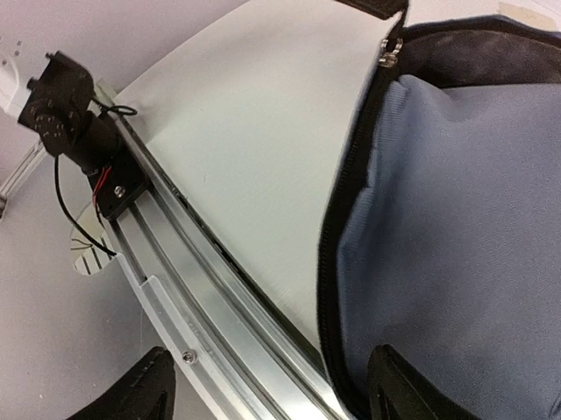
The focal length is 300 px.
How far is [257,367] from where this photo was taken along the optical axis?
213 millimetres

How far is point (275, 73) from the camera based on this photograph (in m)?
0.365

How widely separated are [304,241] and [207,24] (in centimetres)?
48.2

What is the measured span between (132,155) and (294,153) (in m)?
0.197

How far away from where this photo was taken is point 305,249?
256mm

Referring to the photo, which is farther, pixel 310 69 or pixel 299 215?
pixel 310 69

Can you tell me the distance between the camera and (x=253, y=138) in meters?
0.324

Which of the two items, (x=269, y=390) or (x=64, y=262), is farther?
(x=64, y=262)

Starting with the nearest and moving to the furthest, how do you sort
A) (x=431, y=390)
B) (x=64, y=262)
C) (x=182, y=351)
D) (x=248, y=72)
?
1. (x=431, y=390)
2. (x=182, y=351)
3. (x=64, y=262)
4. (x=248, y=72)

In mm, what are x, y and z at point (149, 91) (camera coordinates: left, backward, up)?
(199, -430, 191)

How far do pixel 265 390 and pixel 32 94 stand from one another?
0.337 metres

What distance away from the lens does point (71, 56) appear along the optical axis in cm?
38.0

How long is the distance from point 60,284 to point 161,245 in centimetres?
16.6

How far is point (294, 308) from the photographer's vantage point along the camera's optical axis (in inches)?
9.32

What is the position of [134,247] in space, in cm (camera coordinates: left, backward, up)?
(14.6, -29.1, -3.8)

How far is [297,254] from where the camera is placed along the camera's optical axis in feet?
0.838

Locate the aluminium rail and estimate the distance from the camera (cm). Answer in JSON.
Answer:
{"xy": [202, 298], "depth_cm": 24.9}

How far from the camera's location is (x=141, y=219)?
11.97 inches
